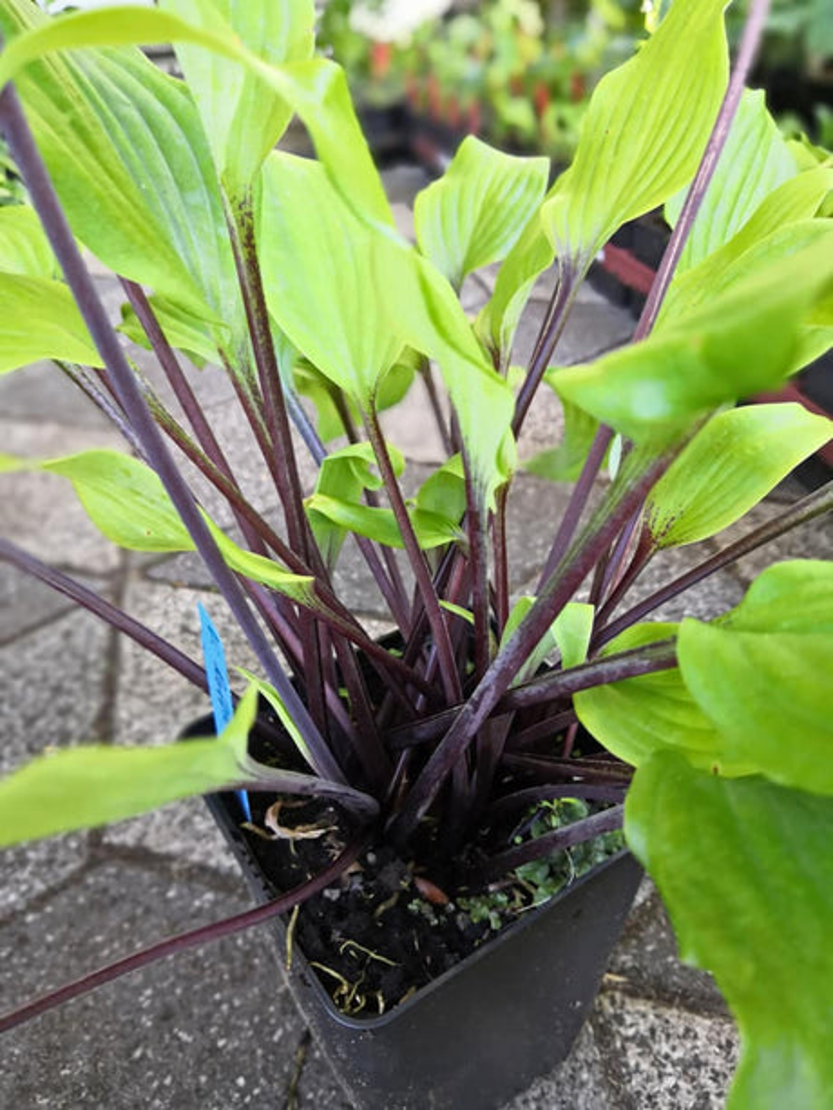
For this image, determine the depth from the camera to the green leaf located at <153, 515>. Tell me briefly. 45.9 centimeters.
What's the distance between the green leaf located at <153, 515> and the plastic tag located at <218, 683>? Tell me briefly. About 7.4 centimeters apart.
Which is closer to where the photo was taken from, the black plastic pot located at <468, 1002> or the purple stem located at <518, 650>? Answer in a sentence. The purple stem is closer.
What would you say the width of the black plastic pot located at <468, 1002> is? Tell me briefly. 11.4 centimeters, roughly.
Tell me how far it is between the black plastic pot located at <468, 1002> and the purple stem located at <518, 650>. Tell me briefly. About 15.0 centimeters apart.
